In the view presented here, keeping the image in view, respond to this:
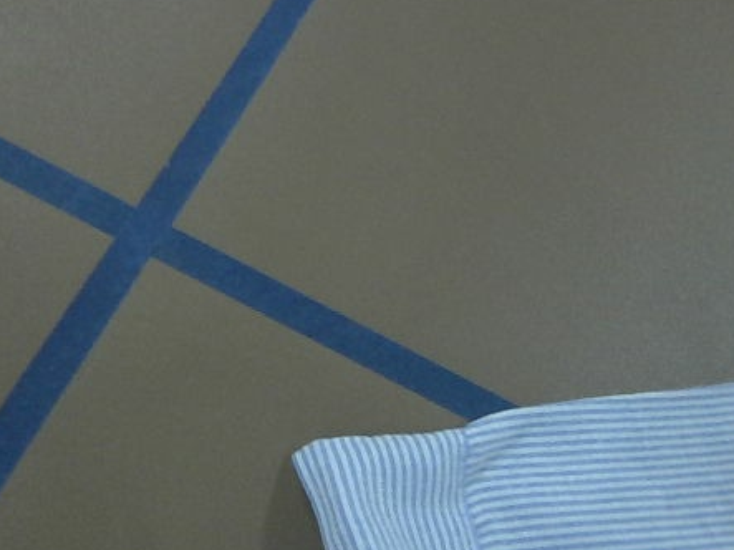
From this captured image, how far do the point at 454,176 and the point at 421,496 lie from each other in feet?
0.303

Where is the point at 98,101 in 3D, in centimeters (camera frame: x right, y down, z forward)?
(-7.1, -4.6, 20.2)

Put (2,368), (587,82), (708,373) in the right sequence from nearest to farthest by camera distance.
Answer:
(2,368), (708,373), (587,82)

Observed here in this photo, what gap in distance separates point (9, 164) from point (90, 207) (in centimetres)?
2.3

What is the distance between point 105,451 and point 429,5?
0.541 ft

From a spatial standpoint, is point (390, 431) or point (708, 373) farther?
point (708, 373)

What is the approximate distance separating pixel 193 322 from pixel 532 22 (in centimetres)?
15.0

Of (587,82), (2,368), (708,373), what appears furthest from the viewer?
(587,82)

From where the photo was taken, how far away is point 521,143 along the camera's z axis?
0.235m

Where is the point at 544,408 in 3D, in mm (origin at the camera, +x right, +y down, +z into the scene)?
(45, 34, 199)

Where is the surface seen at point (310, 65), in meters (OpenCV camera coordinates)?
(-0.016, -0.061, 0.224)

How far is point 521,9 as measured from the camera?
0.837 ft

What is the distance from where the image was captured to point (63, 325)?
0.178 meters

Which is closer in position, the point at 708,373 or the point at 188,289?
the point at 188,289

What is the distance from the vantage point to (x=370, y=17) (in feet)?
0.777

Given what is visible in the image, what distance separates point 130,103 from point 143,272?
0.049 m

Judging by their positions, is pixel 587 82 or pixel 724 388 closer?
pixel 724 388

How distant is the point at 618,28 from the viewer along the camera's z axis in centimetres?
26.4

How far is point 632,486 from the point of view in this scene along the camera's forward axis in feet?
0.648

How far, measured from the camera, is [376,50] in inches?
9.17

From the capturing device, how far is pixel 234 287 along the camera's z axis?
0.193 metres

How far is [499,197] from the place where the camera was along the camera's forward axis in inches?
8.86

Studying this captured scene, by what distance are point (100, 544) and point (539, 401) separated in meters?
0.114
